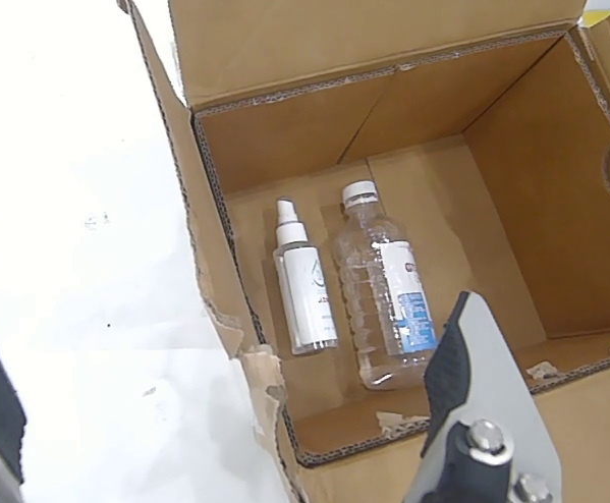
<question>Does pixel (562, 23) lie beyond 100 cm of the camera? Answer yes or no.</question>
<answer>No</answer>
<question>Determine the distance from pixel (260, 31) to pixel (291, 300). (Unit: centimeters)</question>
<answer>21.5 cm</answer>
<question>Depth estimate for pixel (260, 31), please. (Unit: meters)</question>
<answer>0.306 m</answer>
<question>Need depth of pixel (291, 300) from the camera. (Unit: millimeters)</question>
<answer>424 mm</answer>
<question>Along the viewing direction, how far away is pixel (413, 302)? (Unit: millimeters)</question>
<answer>414 mm</answer>
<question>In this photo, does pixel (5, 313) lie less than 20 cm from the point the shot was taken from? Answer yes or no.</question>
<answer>No</answer>
